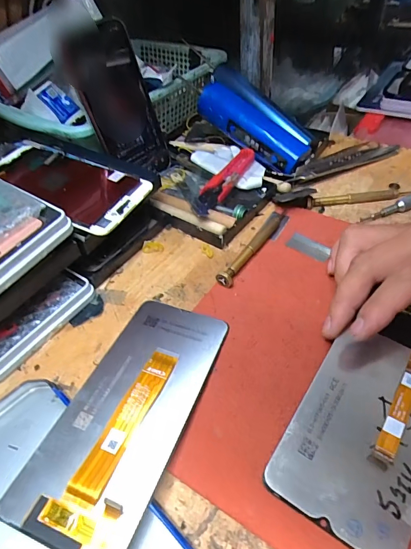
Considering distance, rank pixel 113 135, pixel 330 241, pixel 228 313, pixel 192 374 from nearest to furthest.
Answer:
pixel 192 374, pixel 228 313, pixel 330 241, pixel 113 135

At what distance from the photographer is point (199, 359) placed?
0.823 feet

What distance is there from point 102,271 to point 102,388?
116mm

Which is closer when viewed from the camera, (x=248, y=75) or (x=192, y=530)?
(x=192, y=530)

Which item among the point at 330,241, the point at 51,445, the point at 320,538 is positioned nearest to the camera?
the point at 320,538

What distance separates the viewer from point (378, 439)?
205 millimetres

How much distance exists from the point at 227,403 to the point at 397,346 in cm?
11.4

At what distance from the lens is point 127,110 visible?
0.376m

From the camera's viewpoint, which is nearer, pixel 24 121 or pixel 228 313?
pixel 228 313

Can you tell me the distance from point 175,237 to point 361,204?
183 mm

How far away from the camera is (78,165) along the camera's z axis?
0.341 m

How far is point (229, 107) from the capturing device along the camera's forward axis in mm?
394

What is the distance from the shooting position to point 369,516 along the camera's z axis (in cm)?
18.4

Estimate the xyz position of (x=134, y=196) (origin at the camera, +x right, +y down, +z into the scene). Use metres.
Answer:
(-0.060, -0.066, 0.316)

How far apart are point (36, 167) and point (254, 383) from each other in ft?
0.884

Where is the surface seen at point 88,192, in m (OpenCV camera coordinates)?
(-0.103, -0.072, 0.329)

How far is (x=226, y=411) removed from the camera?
0.229 metres

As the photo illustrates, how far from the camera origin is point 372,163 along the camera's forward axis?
41.0 cm

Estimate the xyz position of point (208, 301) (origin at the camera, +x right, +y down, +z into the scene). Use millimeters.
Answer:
(2, 21, 293)

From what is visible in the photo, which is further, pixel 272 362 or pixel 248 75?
pixel 248 75

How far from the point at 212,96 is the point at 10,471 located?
0.371 metres

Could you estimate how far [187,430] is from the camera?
0.727ft

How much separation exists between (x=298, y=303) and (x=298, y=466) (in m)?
0.118
